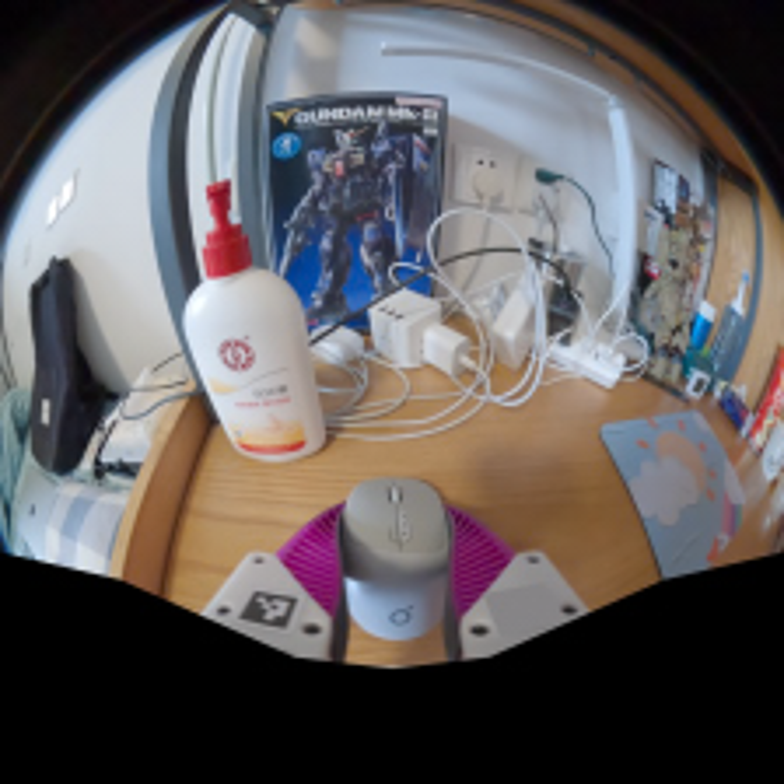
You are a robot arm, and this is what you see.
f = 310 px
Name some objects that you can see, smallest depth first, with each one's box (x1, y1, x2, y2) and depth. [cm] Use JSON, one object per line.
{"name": "white pump bottle", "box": [182, 182, 326, 462], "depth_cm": 15.6}
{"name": "Gundam model box", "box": [266, 94, 448, 329], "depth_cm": 25.8}
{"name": "white power adapter", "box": [490, 276, 536, 371], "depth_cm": 27.4}
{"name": "white power adapter", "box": [424, 322, 469, 378], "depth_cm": 29.4}
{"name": "white power strip", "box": [550, 343, 626, 388], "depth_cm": 29.6}
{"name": "white power adapter", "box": [368, 290, 441, 368], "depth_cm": 29.8}
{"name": "white wall socket", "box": [452, 144, 518, 210], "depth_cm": 30.3}
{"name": "white power adapter", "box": [312, 326, 364, 364], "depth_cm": 33.3}

